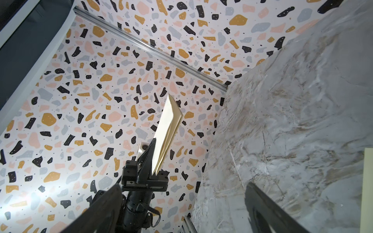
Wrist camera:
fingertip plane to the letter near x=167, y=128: 5 inches
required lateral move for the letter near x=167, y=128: left
